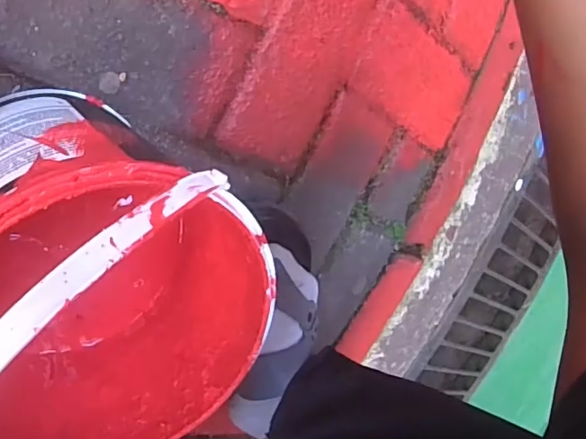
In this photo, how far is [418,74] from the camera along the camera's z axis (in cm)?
57.3

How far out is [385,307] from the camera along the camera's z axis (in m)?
0.726

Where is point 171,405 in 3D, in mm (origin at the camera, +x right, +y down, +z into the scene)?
(-69, 113, 318)

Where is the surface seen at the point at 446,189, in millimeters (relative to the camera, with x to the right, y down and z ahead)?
(201, -37, 695)

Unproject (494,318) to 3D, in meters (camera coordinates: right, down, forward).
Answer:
(0.419, 0.193, 1.061)

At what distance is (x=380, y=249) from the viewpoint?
65.8 centimetres

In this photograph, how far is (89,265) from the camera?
0.174 m

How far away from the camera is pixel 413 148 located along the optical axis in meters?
0.620

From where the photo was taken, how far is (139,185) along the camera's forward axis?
0.719ft

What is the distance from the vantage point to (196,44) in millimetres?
399

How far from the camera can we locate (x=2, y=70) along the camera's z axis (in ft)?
1.062

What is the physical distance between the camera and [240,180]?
0.482 meters
